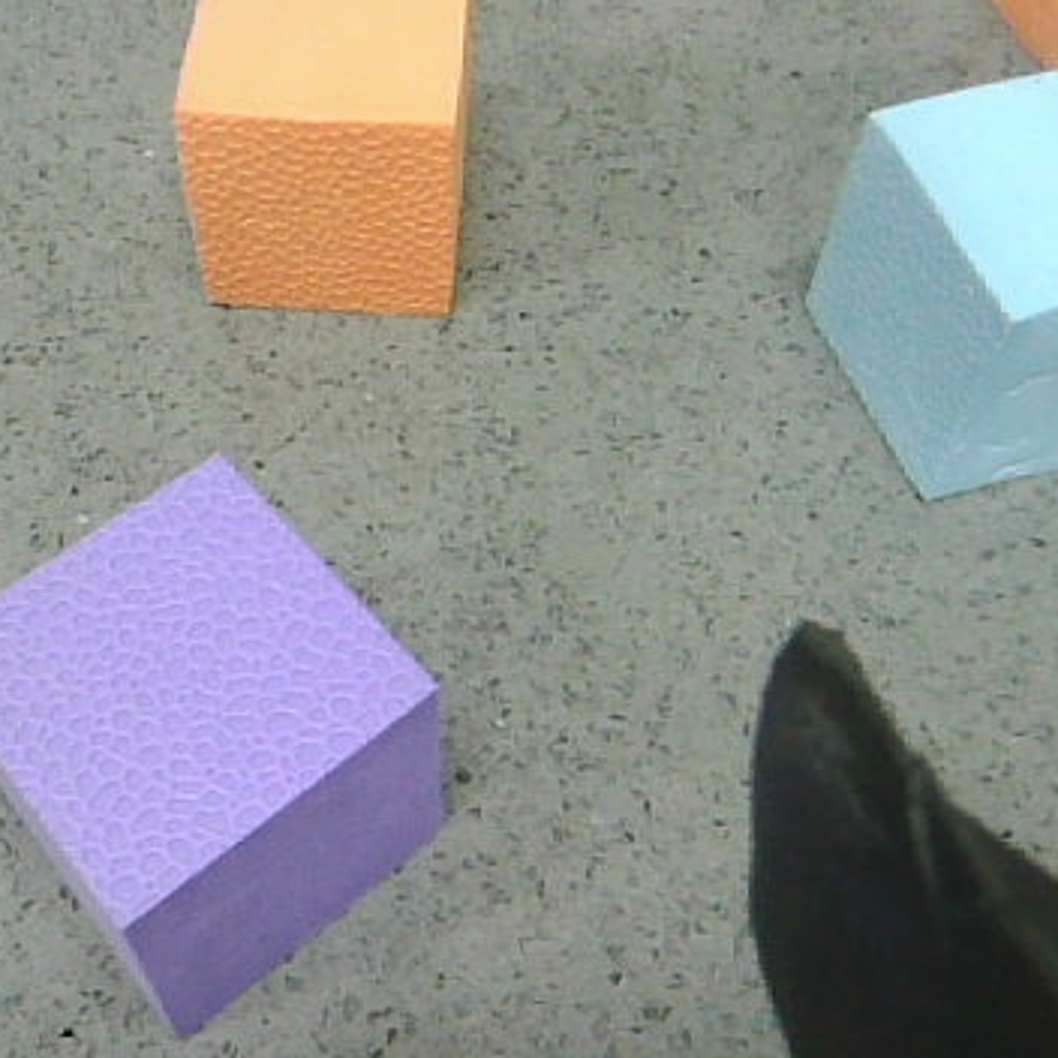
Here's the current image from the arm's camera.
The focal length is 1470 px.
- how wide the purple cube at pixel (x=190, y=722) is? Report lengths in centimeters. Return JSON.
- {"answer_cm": 6.1}
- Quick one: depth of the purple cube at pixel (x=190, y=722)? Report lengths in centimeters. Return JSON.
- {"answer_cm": 22.6}
